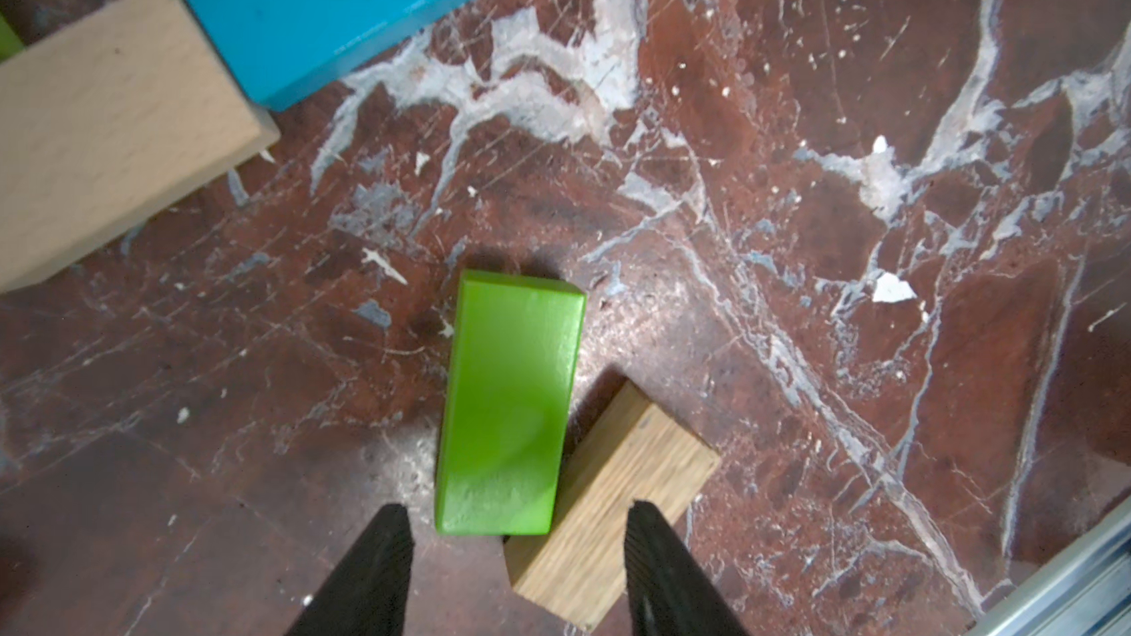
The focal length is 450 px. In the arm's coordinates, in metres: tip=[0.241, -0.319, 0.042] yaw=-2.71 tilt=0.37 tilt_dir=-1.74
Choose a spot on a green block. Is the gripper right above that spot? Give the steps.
Green block: at (508, 400)
Spot straight below the gripper: (503, 478)
Gap right in the image ≈ 0.001 m
Gap up in the image ≈ 0.019 m
Image right, in the arm's axes = (cos(yaw), sin(yaw)) = (cos(-2.71), sin(-2.71)) = (-0.908, -0.418)
Image up, in the arm's axes = (-sin(yaw), cos(yaw)) = (0.418, -0.908)
Move = gap right * image right + gap up * image up = 0.001 * (-0.908, -0.418) + 0.019 * (0.418, -0.908) = (0.007, -0.018) m
Target = tip + move = (0.241, -0.319) + (0.007, -0.018) = (0.248, -0.337) m
Distance to move = sqrt(0.007^2 + (-0.018)^2) = 0.019 m
Lined up (within 0.02 m)? 0.019 < 0.02, so yes
